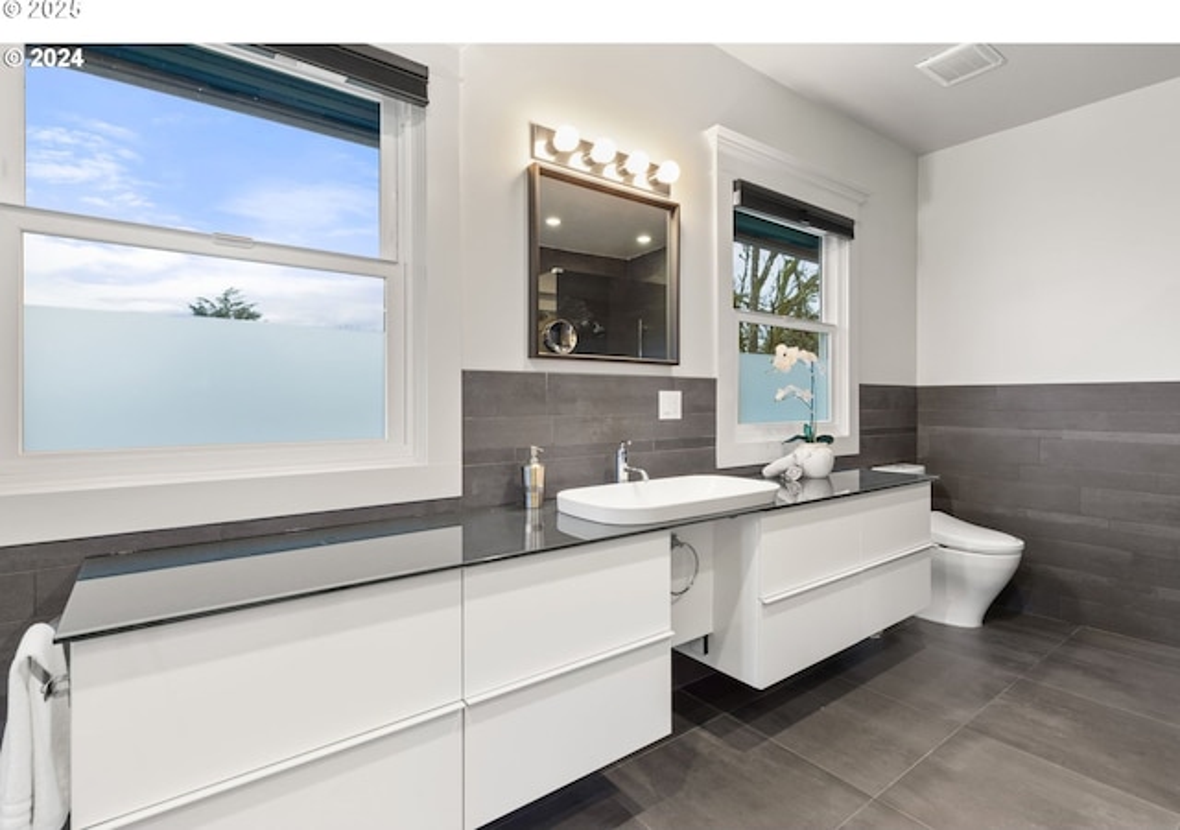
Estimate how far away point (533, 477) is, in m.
1.80
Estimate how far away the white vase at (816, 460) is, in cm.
243.4
